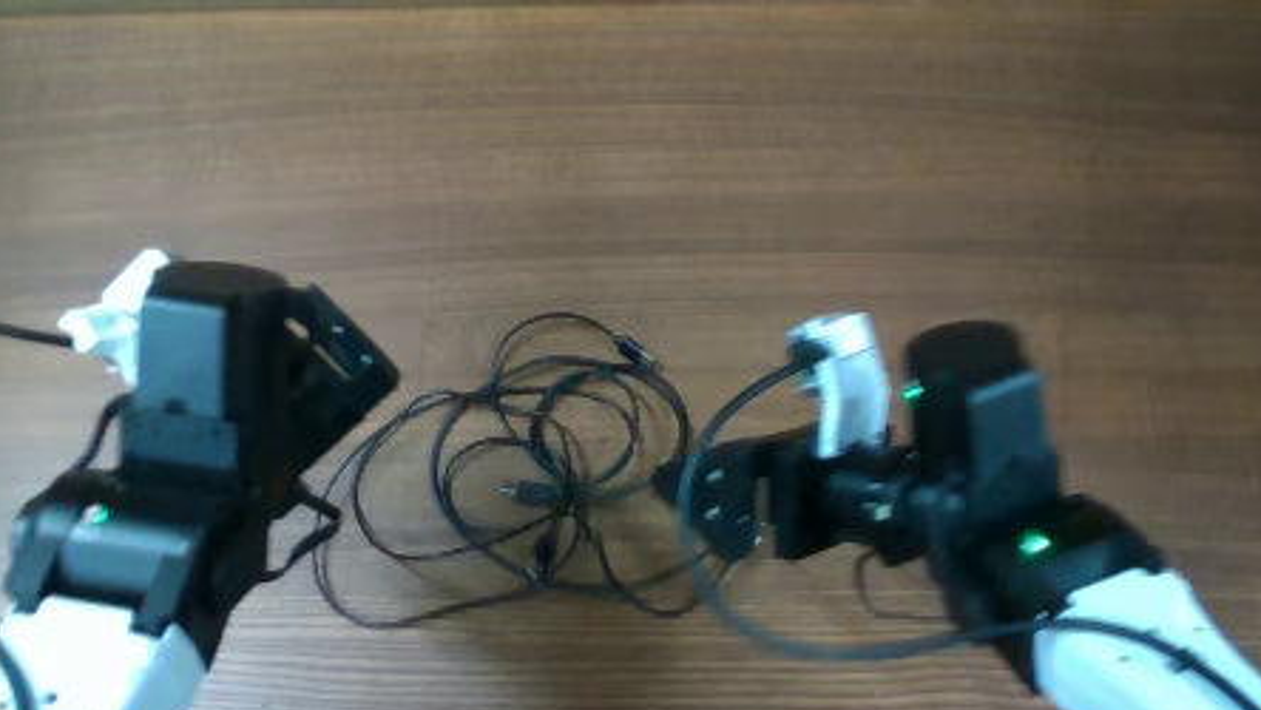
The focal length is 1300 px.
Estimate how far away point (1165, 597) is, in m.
0.556
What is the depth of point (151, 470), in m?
0.545
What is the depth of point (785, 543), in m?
0.706
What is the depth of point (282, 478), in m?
0.598
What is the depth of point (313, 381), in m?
0.658
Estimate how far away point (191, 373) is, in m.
0.528
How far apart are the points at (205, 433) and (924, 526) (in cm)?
36.0
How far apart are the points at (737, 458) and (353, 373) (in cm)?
20.7
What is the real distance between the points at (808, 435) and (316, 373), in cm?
26.6
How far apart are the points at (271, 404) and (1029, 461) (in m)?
0.354
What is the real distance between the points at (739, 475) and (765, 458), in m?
0.021
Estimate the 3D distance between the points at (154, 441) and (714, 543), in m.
0.309
